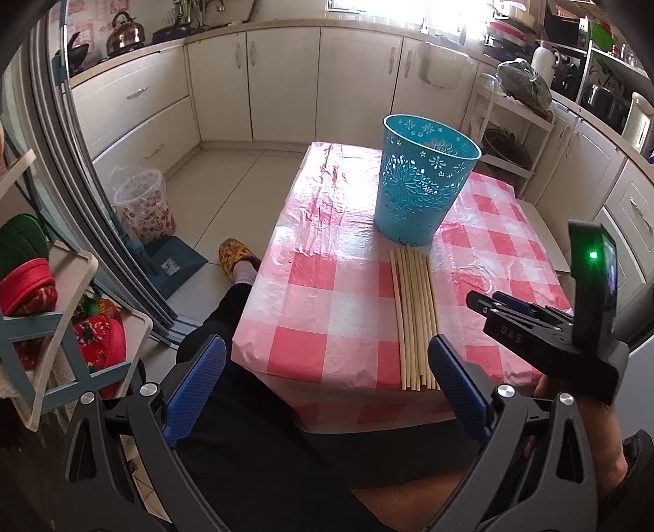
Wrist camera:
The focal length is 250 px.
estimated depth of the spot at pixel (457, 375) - 0.081 metres.
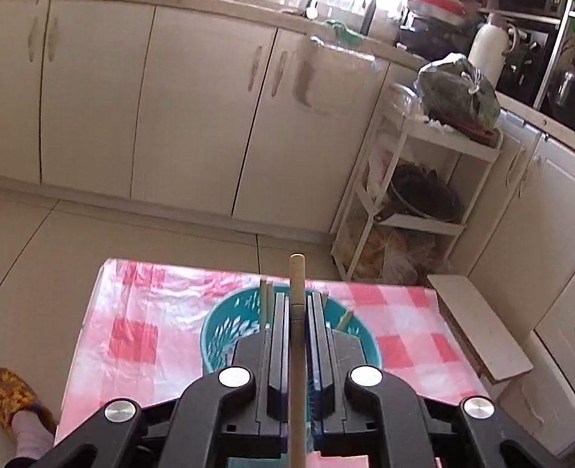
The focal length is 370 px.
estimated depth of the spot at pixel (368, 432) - 0.069 metres.
